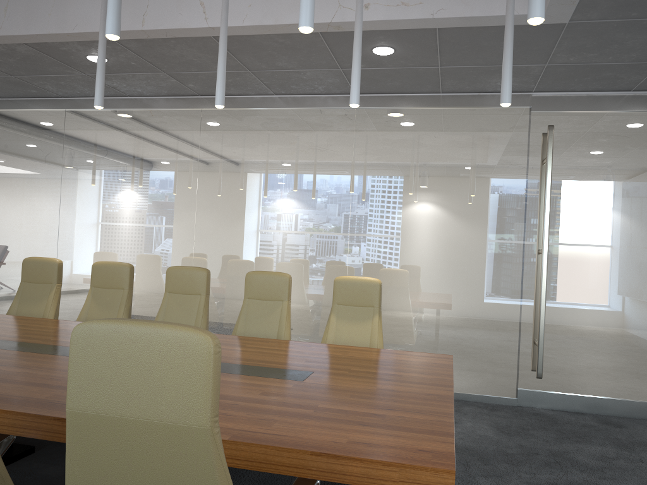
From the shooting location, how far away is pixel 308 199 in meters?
6.83

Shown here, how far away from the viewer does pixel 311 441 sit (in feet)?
7.01

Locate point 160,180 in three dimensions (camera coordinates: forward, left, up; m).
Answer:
(7.28, 2.11, 0.80)

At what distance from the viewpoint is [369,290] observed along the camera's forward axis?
492cm

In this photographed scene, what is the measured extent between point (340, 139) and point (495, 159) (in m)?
1.82

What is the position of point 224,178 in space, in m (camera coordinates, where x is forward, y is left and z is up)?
(7.08, 1.25, 0.81)

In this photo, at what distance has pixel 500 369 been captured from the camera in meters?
6.29

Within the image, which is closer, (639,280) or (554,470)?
(554,470)

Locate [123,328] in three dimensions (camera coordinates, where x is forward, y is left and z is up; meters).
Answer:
(1.52, 0.54, -0.23)

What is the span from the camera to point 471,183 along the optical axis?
6.41 m

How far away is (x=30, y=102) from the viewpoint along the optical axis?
7.72m

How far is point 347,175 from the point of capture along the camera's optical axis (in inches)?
265

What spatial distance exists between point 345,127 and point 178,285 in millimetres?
2851

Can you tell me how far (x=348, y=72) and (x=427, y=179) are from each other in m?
1.55

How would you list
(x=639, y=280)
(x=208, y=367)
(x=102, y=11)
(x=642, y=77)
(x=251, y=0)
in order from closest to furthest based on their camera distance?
1. (x=208, y=367)
2. (x=102, y=11)
3. (x=251, y=0)
4. (x=642, y=77)
5. (x=639, y=280)

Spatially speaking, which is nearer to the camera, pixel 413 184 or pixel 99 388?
pixel 99 388

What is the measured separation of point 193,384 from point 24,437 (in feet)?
12.6

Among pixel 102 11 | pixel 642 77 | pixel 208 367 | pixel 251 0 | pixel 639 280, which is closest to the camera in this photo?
pixel 208 367

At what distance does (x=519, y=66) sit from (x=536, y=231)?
6.08ft

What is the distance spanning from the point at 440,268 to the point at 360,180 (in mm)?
1396

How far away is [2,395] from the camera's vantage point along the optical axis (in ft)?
8.31

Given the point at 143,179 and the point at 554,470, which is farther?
the point at 143,179

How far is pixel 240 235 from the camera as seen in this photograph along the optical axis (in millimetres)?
7017
